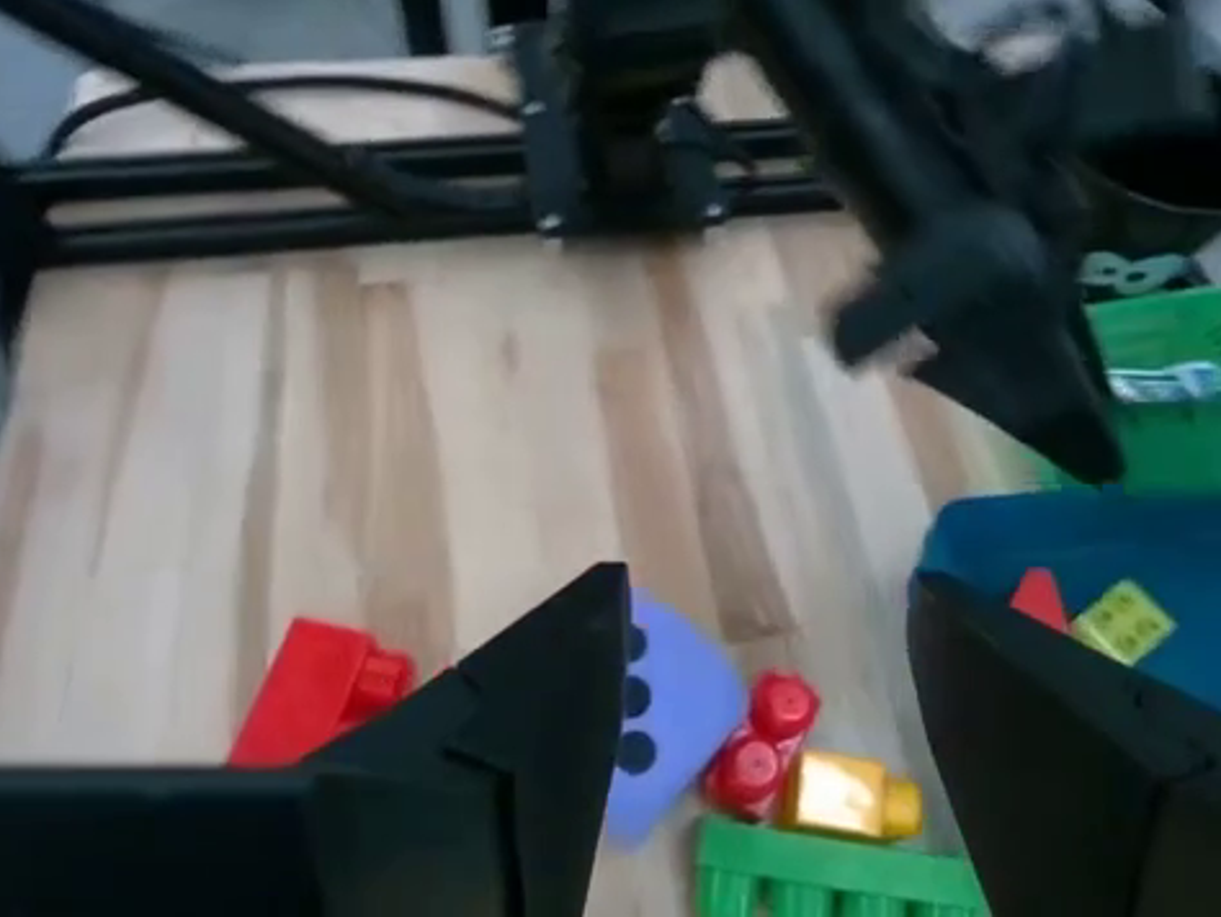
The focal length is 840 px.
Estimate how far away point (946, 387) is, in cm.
27.5
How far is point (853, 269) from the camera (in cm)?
56.0
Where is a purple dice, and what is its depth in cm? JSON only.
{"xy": [681, 689], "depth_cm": 33.5}
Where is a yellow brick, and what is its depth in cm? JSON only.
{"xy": [1121, 624], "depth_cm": 42.6}
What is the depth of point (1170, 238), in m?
0.47
